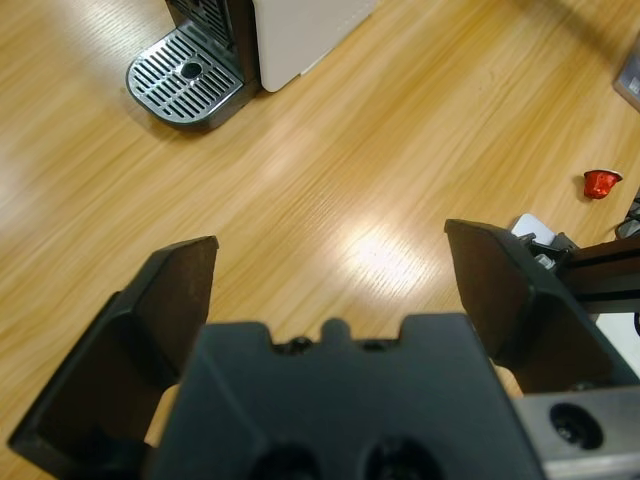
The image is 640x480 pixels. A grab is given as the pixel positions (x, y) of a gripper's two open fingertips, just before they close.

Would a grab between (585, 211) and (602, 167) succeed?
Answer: Yes

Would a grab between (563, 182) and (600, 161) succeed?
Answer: No

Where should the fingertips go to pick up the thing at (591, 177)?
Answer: [[580, 165], [601, 207]]

